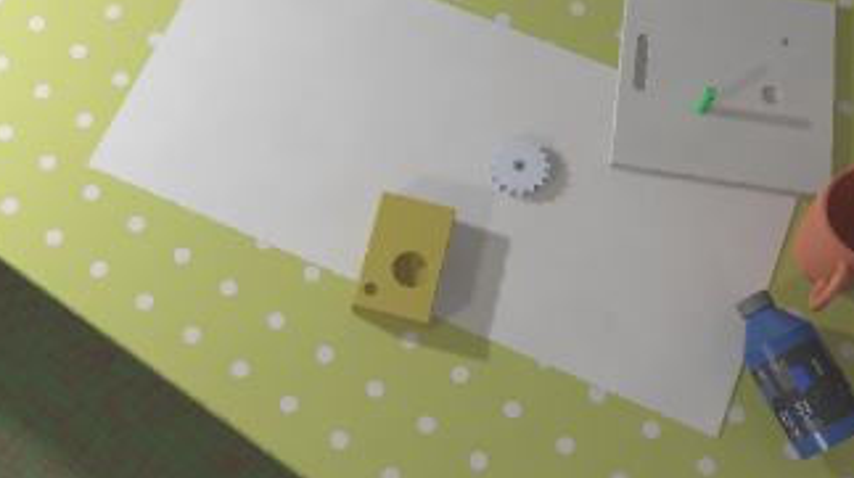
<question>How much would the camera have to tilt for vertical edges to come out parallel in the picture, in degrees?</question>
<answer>70</answer>
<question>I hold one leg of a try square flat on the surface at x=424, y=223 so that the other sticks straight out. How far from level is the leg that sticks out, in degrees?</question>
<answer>90</answer>
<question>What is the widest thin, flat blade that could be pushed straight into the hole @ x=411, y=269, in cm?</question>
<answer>3.3</answer>
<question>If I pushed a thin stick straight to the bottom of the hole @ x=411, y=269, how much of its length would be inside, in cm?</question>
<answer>1.2</answer>
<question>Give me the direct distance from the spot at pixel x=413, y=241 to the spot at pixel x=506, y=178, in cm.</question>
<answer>11.1</answer>
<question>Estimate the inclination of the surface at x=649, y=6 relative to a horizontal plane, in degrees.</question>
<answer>0</answer>
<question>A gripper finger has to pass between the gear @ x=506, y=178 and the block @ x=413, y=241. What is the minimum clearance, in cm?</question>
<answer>5.0</answer>
